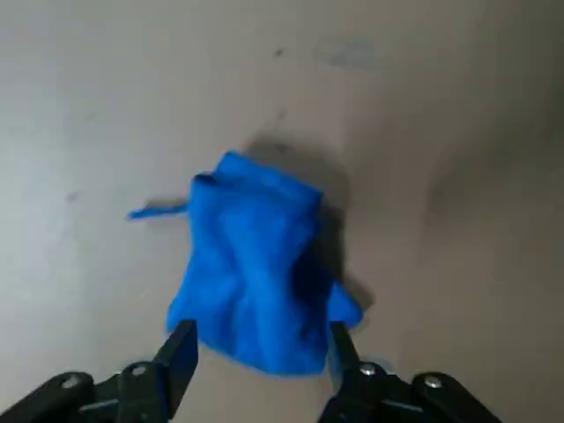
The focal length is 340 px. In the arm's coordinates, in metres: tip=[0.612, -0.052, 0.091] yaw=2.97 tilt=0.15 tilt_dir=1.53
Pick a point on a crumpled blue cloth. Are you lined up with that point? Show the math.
Crumpled blue cloth: at (255, 273)
Going straight down, the gripper lands at: (267, 284)
Gap right in the image ~ -0.007 m
Gap up in the image ~ 0.006 m
Image right, in the arm's axes = (cos(yaw), sin(yaw)) = (cos(2.97), sin(2.97)) = (-0.985, 0.171)
Image up, in the arm's axes = (-sin(yaw), cos(yaw)) = (-0.171, -0.985)
Move = gap right * image right + gap up * image up = -0.007 * (-0.985, 0.171) + 0.006 * (-0.171, -0.985) = (0.006, -0.007) m
Target = tip + move = (0.612, -0.052) + (0.006, -0.007) = (0.618, -0.059) m
Distance to move = sqrt(0.006**2 + (-0.007)**2) = 0.009 m
Lined up (within 0.02 m)? 0.009 < 0.02, so yes
